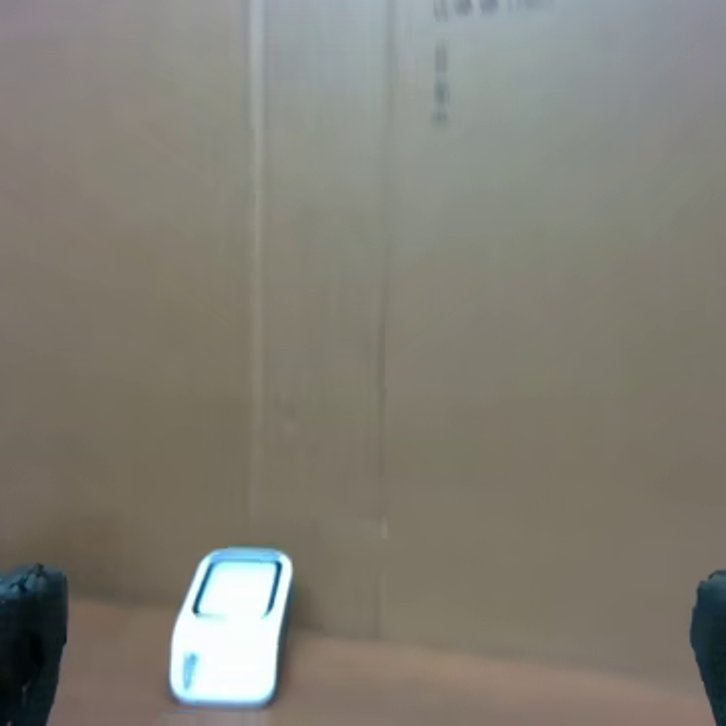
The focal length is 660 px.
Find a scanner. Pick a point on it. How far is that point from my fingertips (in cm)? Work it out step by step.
Where the fingertips would meet: at (382, 600), depth ≈ 9.5 cm
Scanner: at (232, 626), depth ≈ 55.2 cm
Ahead = object depth − fingertip depth = 55.2 − 9.5 = 45.7 cm
Right of the fingertips ≈ -12.7 cm
Down from the fingertips ≈ 19.0 cm
Distance = √(ahead² + right² + down²) = √(45.7² + (-12.7)² + 19.0²) = 51.1 cm
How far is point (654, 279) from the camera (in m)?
0.57
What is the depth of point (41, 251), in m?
0.74
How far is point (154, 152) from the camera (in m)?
0.69
